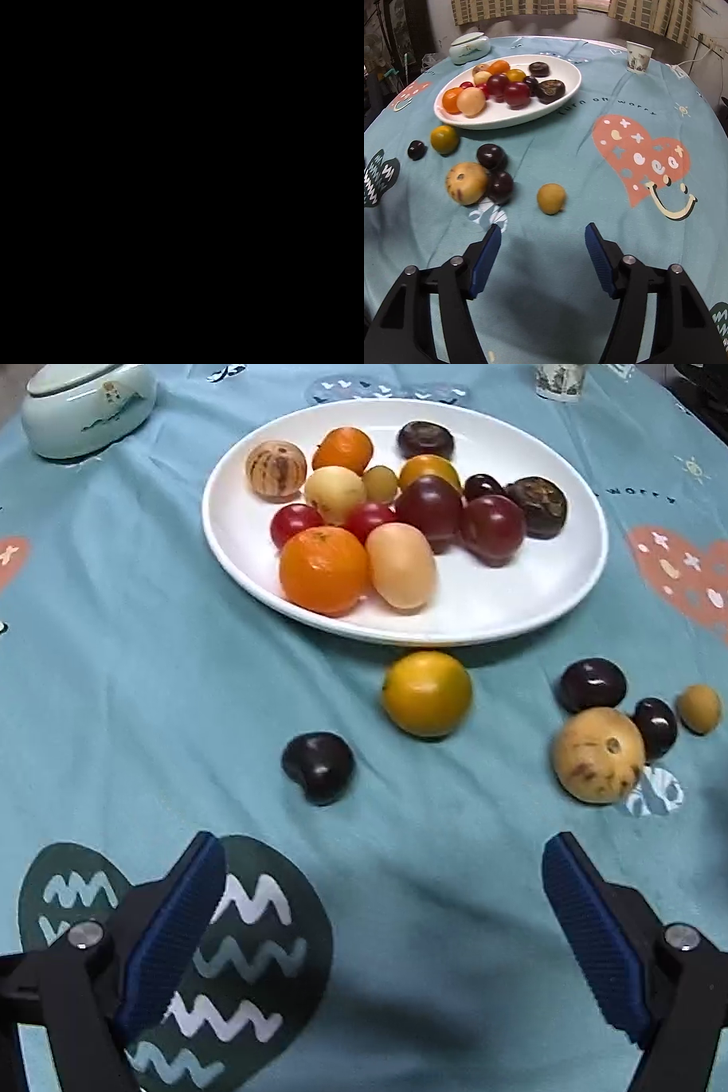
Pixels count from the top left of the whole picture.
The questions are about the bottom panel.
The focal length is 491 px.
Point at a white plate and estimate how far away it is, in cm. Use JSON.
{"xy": [509, 606], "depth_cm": 26.7}
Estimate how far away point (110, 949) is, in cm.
6.9
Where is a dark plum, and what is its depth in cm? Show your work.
Position in the image: (317, 768)
Edges: (297, 735), (344, 794)
Apparent span = √((344 - 297)² + (794 - 735)²) = 75 px
Physical span ≈ 3.1 cm
Depth = focal length · physical span / apparent span = 491 · 3.1 / 75 = 20.3 cm
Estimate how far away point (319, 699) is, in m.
0.234
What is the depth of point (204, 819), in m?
0.198
